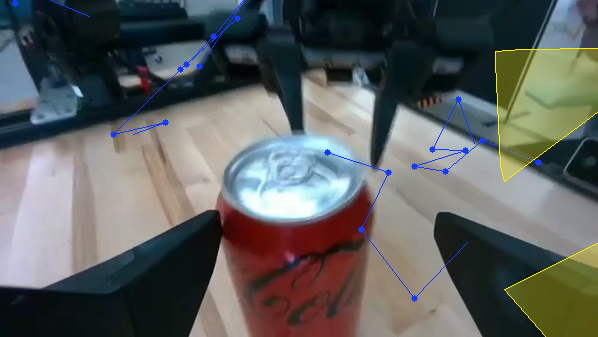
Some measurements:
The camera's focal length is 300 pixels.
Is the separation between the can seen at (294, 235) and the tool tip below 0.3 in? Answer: nope
